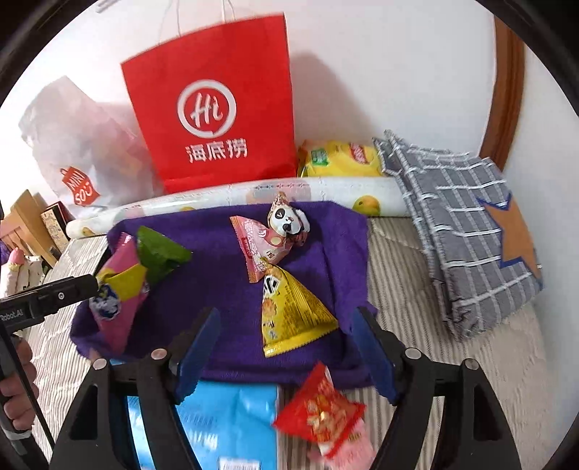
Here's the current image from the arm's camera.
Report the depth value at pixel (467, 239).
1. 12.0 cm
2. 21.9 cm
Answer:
2. 21.9 cm
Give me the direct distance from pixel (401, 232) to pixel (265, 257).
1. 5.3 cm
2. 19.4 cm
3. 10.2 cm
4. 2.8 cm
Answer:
2. 19.4 cm
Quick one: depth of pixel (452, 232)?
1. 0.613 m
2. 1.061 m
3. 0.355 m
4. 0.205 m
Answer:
4. 0.205 m
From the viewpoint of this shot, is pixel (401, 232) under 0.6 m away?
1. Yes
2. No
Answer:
1. Yes
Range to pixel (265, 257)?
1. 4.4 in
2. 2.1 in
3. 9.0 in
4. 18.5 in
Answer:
3. 9.0 in
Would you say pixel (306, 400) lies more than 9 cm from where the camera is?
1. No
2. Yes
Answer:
2. Yes
